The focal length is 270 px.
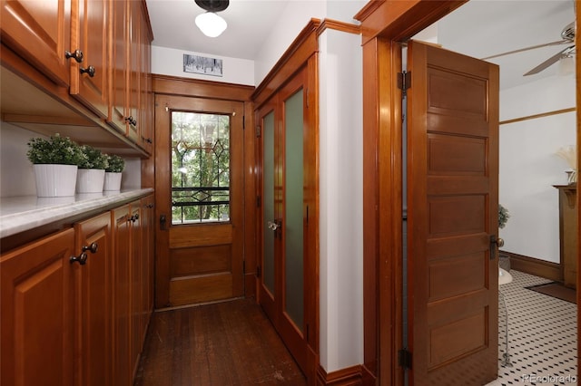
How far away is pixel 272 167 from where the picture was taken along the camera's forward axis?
8.31ft

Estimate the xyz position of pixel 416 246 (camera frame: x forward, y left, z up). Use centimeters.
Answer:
(148, -70, -30)

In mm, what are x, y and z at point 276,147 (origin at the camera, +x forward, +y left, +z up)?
(2393, 126, 412)

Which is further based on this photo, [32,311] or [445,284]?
[445,284]

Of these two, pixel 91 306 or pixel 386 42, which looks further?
pixel 386 42

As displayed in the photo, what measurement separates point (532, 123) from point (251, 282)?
4.66 m

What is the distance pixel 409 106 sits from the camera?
147cm

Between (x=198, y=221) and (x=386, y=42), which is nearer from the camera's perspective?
(x=386, y=42)

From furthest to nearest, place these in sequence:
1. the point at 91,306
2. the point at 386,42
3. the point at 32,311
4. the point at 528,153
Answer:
the point at 528,153 → the point at 386,42 → the point at 91,306 → the point at 32,311

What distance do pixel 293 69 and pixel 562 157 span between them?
377 centimetres

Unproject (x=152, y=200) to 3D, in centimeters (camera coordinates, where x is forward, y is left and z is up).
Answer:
(257, 134, -7)

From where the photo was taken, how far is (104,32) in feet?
3.48

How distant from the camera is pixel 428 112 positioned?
4.97 ft

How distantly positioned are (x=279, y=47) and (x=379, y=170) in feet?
4.87

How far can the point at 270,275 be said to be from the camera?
262cm

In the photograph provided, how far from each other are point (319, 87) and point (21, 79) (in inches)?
52.1

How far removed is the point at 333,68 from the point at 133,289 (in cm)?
175

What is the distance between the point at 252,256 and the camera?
3.12 metres

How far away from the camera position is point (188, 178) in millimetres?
2908

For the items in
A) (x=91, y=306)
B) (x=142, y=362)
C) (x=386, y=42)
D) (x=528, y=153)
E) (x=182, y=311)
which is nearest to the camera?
(x=91, y=306)

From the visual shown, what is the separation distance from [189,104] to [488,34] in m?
3.13

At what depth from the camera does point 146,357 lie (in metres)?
2.00

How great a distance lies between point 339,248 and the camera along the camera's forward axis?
1581 mm
